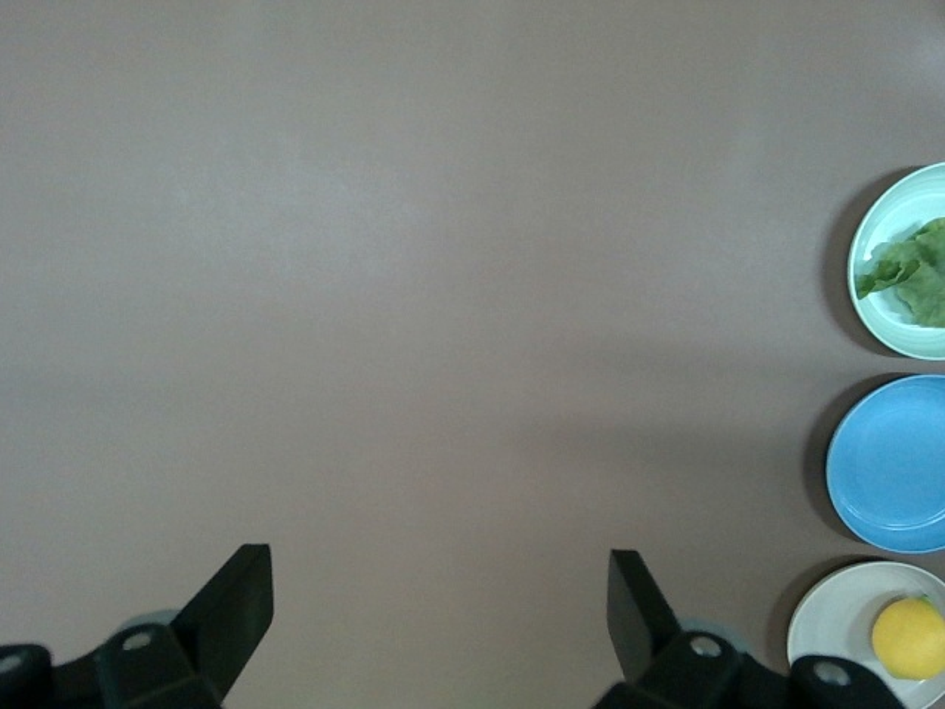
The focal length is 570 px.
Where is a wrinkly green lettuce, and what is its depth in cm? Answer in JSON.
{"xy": [910, 266], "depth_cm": 57.0}
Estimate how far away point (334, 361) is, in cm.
61.7
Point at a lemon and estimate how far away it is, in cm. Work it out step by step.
Pixel: (910, 624)
Edges: (908, 598), (908, 678)
Size in the image = 678 - 598 = 80 px
Actual size: about 7.9 cm
Depth = focal length * actual size / size in the image = 570 * 7.9 / 80 = 56.3 cm
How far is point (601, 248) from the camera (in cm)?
59.6
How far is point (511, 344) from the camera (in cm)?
61.2
